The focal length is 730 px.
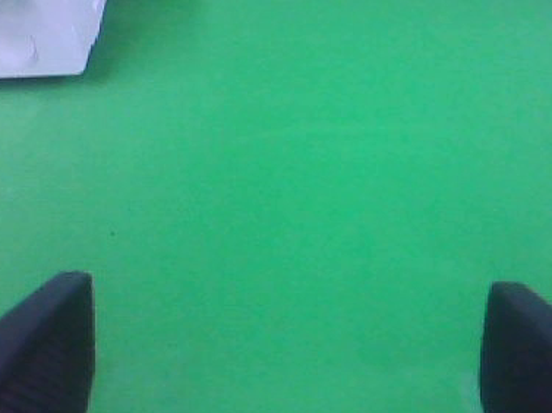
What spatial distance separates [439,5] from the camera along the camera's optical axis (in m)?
0.575

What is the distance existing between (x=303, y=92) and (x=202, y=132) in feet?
0.258

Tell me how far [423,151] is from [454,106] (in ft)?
0.164

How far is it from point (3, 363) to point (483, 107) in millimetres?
457

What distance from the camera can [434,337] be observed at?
396 millimetres

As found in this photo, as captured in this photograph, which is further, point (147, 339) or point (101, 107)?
point (101, 107)

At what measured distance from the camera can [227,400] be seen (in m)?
0.380

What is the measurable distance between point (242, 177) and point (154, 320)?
109 mm

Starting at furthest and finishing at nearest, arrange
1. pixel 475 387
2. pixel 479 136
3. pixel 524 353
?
pixel 479 136, pixel 475 387, pixel 524 353

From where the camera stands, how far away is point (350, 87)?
0.518 meters

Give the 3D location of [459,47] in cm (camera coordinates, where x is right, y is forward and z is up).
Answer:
(13.8, 54.1, 12.0)

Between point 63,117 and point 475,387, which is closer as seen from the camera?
point 475,387

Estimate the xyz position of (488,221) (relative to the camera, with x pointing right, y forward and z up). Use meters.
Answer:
(0.128, 0.440, -0.009)

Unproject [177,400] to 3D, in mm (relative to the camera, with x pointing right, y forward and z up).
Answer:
(-49, 381, -96)

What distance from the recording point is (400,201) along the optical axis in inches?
17.79

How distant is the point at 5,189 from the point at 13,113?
0.070 meters

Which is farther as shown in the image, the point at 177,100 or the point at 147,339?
the point at 177,100

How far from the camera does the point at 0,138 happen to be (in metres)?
0.497

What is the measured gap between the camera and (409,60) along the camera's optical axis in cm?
53.4

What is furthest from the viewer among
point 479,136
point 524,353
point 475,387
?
point 479,136

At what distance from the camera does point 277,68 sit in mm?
532

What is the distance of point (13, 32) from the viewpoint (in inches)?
18.91

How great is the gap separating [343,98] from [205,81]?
0.330ft
